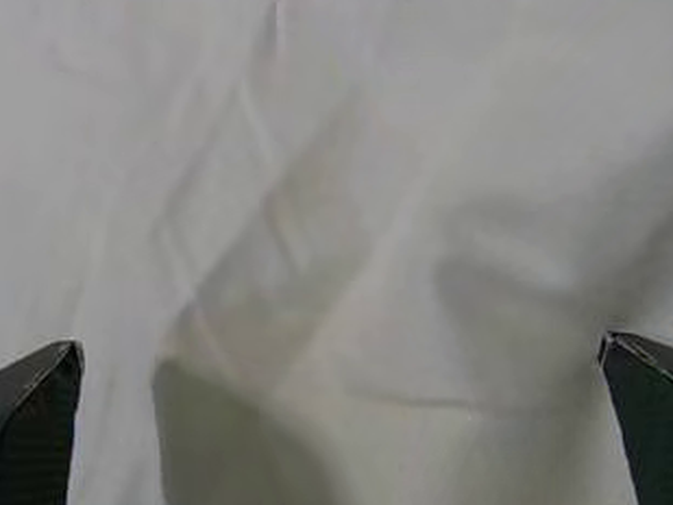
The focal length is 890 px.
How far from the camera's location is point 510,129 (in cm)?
11.2

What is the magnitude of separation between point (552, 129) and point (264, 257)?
0.043 meters

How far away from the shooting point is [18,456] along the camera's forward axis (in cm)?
8.6

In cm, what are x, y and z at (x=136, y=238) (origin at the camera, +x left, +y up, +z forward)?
(3.1, 0.2, 13.3)

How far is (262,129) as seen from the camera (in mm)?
131

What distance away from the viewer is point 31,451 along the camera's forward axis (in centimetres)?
9.0

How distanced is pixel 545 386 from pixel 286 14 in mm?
67

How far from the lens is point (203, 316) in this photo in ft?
0.416

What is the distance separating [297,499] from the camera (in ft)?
0.397

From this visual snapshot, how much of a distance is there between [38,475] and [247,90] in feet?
0.220

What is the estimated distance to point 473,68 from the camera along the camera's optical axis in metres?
0.121

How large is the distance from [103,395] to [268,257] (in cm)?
3.2

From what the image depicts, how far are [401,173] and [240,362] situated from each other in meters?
0.035

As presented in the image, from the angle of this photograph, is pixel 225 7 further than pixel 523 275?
Yes

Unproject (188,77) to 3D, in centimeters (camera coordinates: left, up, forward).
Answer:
(2.4, 2.8, 14.0)

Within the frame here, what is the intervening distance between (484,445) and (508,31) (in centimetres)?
5.3

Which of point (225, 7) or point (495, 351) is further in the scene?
point (225, 7)

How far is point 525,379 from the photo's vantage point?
11.2 cm

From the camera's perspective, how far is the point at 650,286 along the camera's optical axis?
0.109m

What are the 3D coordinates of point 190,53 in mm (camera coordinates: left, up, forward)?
(24, 32, 142)
